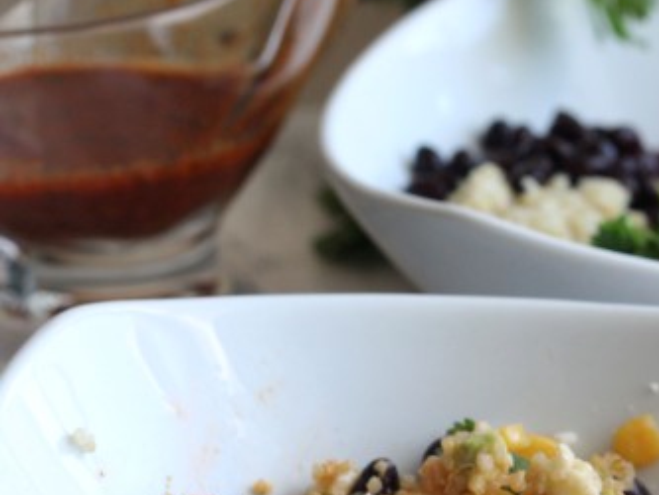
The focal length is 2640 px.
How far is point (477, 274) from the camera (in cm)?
51.3
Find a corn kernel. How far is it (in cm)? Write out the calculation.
Pixel: (527, 442)
Edge pixels: (499, 432), (559, 452)
Size in the image = √((559 − 499)² + (452 − 432)²) = 63 px
Actual size ≈ 1.1 cm
Depth = focal length × actual size / size in the image = 2640 × 1.1 / 63 = 46.1 cm
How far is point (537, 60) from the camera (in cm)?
64.1
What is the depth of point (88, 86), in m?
0.560
